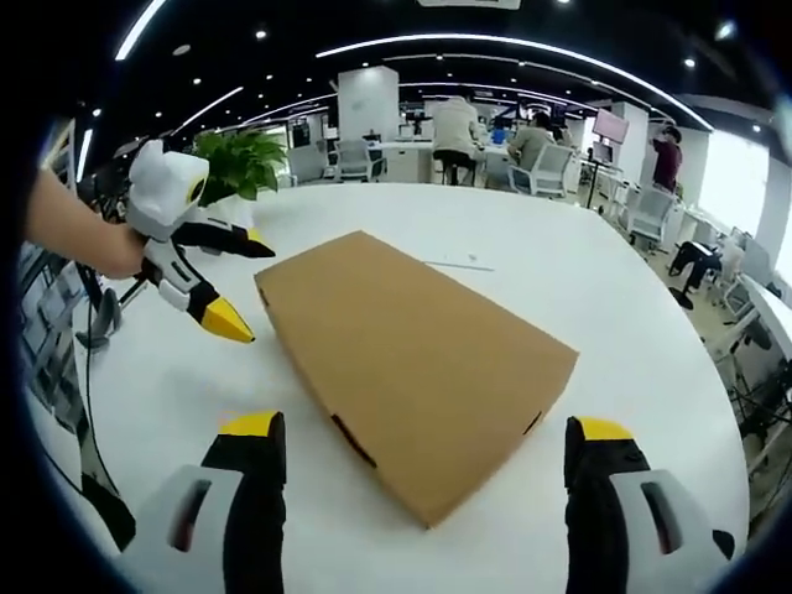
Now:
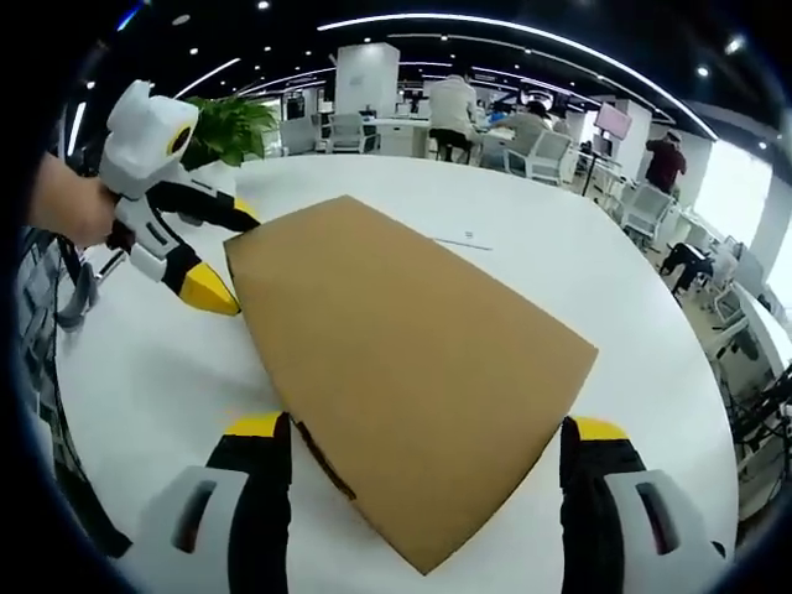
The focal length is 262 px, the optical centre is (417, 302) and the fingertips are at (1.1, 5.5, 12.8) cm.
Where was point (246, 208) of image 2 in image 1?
[260, 238]
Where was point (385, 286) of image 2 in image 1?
[396, 311]
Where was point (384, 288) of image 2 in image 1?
[395, 313]
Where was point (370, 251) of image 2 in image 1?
[383, 284]
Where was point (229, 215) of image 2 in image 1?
[245, 246]
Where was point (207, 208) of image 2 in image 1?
[224, 240]
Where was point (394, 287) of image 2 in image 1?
[403, 312]
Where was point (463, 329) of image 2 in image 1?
[457, 342]
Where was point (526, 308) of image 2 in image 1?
[514, 323]
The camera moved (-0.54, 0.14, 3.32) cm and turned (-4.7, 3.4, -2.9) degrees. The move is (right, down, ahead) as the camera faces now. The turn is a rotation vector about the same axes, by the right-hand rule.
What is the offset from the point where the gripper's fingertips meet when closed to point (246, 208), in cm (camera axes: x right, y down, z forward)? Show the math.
Same point in image 1: (260, 238)
Lens distortion: too large to triangulate
Estimated depth ≈ 21.5 cm
Right of the camera ≈ -17.6 cm
Down from the camera ≈ -9.7 cm
From the fingertips = (right, down, depth) − fingertips = (-17.6, -9.7, 21.5) − (1.1, 5.5, 12.8) = (-18.7, -15.2, 8.7) cm
Between the fingers? no
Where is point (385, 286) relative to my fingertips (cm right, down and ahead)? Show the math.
Same point in image 1: (396, 311)
Lens distortion: small
Without the rotation = (396, 311) rotated by (4.7, -3.4, 2.9) degrees = (380, 288)
Disparity in x = 380 − 385 = -5 px, too small to triangulate
Estimated depth ≈ 15.7 cm
Right of the camera = (x − centre x) × depth / focal length = (385 − 417) × 15.7 / 262 = -1.9 cm
Down from the camera = (y − centre y) × depth / focal length = (286 − 302) × 15.7 / 262 = -1.0 cm
From the fingertips = (right, down, depth) − fingertips = (-1.9, -1.0, 15.7) − (1.1, 5.5, 12.8) = (-3.0, -6.5, 2.9) cm
Between the fingers? no
